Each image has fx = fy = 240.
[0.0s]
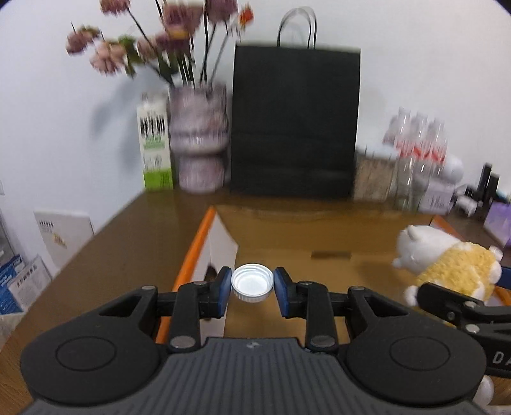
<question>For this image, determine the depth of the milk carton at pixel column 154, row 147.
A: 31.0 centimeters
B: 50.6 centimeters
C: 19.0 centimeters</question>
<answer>B</answer>
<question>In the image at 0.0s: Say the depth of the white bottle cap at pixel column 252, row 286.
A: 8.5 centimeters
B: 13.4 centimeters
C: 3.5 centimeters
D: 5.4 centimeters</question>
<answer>B</answer>
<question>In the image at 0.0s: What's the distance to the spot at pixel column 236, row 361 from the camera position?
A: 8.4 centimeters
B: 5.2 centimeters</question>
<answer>B</answer>
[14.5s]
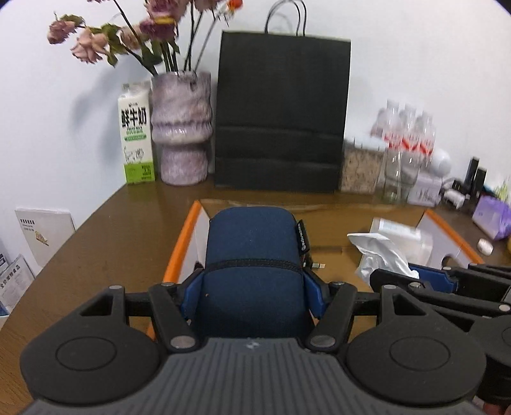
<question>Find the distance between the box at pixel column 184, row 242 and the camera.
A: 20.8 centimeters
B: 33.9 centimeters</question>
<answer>A</answer>
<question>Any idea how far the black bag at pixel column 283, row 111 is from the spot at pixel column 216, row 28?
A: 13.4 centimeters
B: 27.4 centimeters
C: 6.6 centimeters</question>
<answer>B</answer>
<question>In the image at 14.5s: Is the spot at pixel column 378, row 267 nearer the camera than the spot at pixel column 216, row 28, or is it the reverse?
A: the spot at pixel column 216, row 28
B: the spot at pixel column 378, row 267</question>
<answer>B</answer>
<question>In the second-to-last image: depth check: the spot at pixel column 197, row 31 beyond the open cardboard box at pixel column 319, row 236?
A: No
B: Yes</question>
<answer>B</answer>
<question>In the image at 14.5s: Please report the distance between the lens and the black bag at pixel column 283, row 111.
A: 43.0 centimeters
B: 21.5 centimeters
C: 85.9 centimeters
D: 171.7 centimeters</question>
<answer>A</answer>
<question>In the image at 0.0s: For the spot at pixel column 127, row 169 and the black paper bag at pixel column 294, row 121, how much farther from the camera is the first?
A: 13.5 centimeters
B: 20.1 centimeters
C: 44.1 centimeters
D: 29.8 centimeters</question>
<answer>B</answer>
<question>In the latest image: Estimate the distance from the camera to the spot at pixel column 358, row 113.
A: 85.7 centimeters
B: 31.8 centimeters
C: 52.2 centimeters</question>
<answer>C</answer>
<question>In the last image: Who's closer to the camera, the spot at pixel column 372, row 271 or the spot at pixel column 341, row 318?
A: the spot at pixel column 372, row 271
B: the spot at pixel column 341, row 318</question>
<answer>B</answer>
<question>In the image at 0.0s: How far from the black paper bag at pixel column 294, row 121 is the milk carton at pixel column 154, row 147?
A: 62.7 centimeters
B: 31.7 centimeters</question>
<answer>B</answer>
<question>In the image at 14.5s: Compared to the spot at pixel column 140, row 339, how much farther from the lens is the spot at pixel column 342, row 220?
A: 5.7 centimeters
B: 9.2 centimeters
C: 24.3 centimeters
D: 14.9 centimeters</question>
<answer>C</answer>
